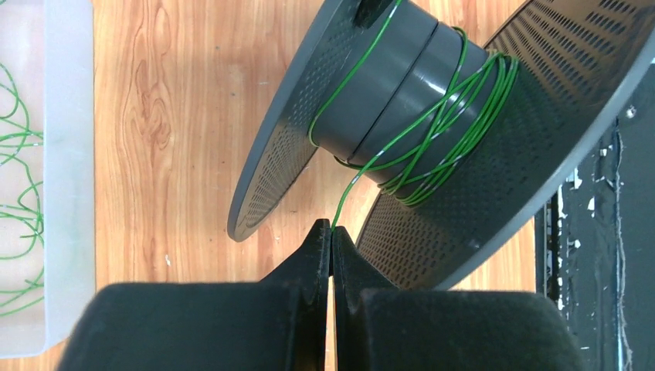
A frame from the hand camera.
Find the distance between the spot at (x=315, y=123) and the camera.
Answer: ~5.6 inches
depth of the spot at (x=249, y=120)
Answer: ~12.1 inches
Does the spot at (x=627, y=343) fall at a range of less than 19 inches from the camera? Return a boolean.
Answer: True
Now find how far the spot at (x=29, y=45) is from the spot at (x=432, y=229).
Answer: ~14.6 inches
Which object lies further away from the lens, the spot at (x=585, y=185) or the spot at (x=67, y=153)?
Answer: The spot at (x=585, y=185)
Depth-wise, the spot at (x=432, y=229) or the spot at (x=29, y=45): which comes first?
Answer: The spot at (x=432, y=229)
What is the direct line distance between the spot at (x=585, y=185) and the spot at (x=315, y=123)?
Answer: ~13.2 inches
